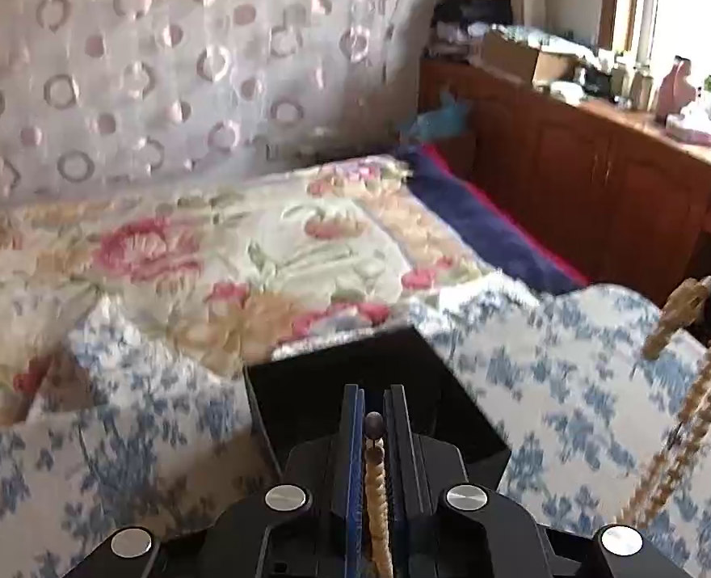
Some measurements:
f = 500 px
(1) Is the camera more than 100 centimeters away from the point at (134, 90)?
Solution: yes
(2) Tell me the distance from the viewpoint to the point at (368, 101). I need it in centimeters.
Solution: Around 214.9 centimeters.
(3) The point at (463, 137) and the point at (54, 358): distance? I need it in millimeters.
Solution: Around 1675 millimeters, point to point.
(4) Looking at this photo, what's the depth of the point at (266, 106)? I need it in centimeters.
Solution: It's about 200.3 centimeters away.
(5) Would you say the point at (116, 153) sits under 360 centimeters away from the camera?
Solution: yes
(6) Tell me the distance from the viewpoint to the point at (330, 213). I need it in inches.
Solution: Maybe 49.4 inches.
